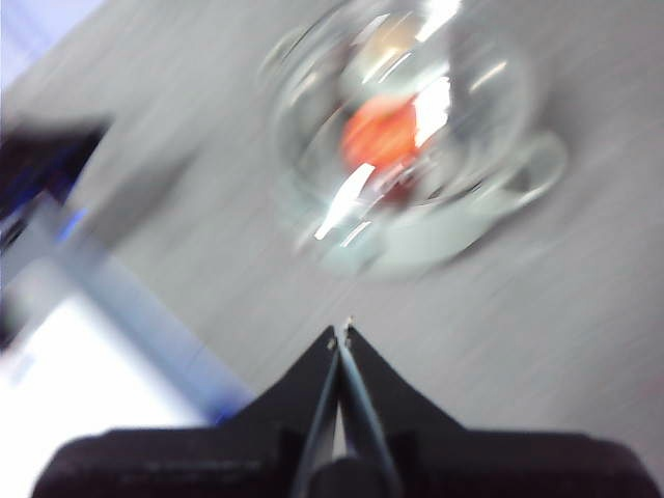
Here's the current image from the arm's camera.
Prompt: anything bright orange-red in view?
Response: Yes, there's a bright orange-red item near the top middle.

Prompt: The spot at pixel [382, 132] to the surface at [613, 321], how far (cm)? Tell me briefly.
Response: My estimate is 28.7 cm.

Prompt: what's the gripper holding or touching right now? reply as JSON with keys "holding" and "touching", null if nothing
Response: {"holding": null, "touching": null}

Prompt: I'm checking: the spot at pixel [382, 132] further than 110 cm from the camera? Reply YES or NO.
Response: NO

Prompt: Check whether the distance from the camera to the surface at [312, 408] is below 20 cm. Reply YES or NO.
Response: YES

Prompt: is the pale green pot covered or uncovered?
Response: It's covered, with a clear see-through lid on top.

